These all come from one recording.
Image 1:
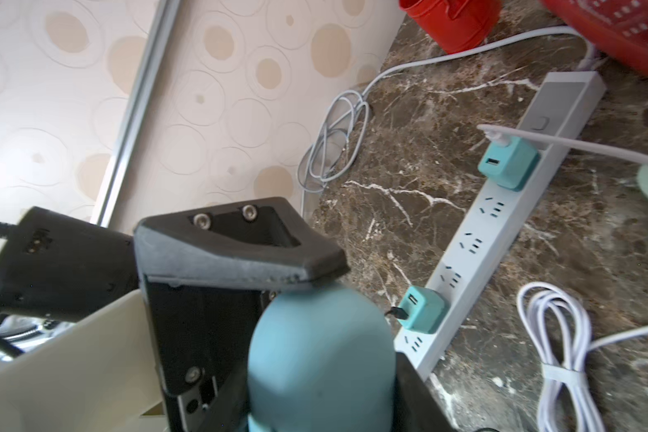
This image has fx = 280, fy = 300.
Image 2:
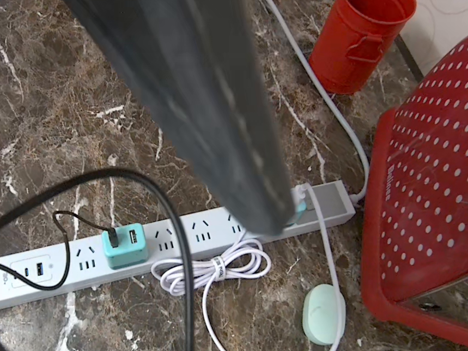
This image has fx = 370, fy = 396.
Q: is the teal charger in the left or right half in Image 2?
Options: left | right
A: left
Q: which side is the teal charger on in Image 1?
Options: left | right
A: right
